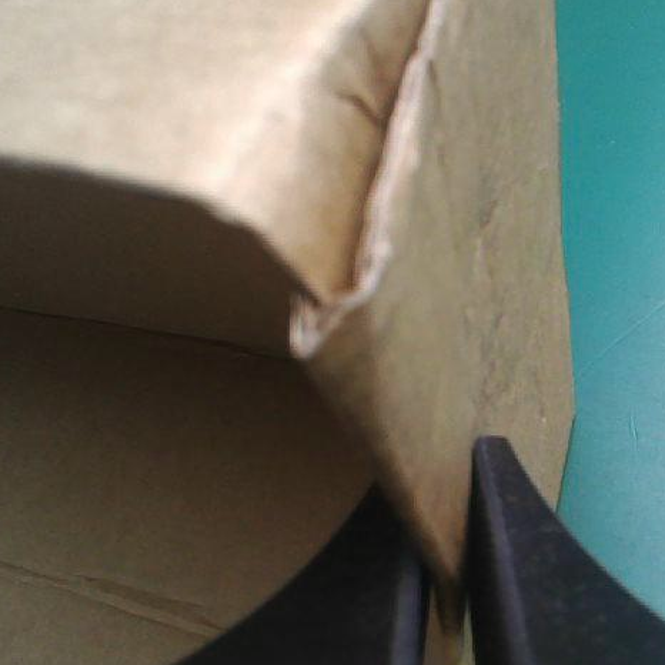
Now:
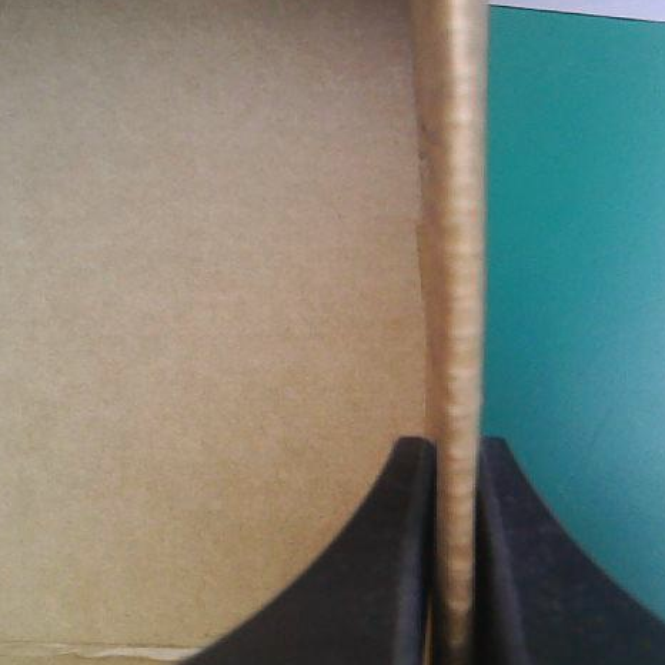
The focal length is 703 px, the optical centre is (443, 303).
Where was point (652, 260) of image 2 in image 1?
[584, 44]
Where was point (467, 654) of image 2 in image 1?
on the gripper
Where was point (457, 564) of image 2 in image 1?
moved
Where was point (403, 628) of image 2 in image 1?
on the gripper
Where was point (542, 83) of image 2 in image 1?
out of view
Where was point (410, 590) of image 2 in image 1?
on the gripper
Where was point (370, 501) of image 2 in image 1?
on the gripper
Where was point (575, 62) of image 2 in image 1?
out of view
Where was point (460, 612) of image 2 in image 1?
moved
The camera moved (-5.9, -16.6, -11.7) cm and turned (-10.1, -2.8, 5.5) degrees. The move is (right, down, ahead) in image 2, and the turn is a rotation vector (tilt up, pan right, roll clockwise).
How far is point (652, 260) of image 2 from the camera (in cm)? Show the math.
In image 1: (584, 44)
Lens distortion: small
With the camera's turn undone = (584, 44) rotated by (10.1, 2.8, -5.5) degrees = (600, -128)
Parallax in y = -128 - 260 = -388 px
Pixels from centre = -128 - 303 = -431 px
Depth = (focal length * move down - pixels from centre * move ahead) / parallax = (703 * (-16.6) - (-431) * (-11.7)) / (-388) = (-11669.8 - 5042.7) / (-388) = -16712.5 / (-388) = 43.1 cm
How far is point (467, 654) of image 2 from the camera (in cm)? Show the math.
In image 1: it moves with the camera, so can't triangulate
Estimated depth: about 9.5 cm
